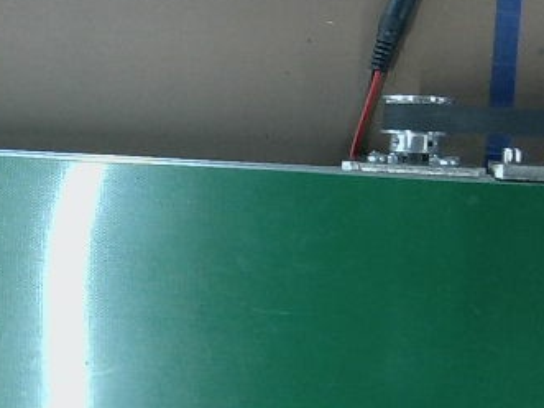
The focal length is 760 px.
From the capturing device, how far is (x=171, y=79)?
342mm

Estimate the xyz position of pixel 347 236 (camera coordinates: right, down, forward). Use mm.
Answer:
(26, 11, 264)

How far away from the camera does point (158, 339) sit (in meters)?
0.28

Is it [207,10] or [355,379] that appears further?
[207,10]

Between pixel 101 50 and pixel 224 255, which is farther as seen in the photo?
pixel 101 50

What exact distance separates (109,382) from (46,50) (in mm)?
158

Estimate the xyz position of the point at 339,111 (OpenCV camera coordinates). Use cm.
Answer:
(2.9, -4.0, 33.0)

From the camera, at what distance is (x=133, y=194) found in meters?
0.28

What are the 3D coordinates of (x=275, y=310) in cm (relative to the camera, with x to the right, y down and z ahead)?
(0.1, 3.8, 27.1)

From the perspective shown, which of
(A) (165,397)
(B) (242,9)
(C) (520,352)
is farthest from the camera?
(B) (242,9)

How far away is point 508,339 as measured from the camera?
259 millimetres

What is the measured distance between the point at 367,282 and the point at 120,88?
0.500 ft

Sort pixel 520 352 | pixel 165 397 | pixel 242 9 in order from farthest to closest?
pixel 242 9
pixel 165 397
pixel 520 352

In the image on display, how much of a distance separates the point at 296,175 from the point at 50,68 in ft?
0.49

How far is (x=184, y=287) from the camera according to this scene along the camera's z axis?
0.906 ft

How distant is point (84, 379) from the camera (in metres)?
0.29

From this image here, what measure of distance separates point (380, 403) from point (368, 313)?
0.03m

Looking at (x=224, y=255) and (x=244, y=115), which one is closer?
(x=224, y=255)

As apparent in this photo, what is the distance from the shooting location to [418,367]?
0.869 ft

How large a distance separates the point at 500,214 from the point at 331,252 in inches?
2.31

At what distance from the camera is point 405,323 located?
26.4 centimetres

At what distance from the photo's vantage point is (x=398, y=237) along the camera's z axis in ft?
0.86

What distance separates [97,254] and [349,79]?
130 mm
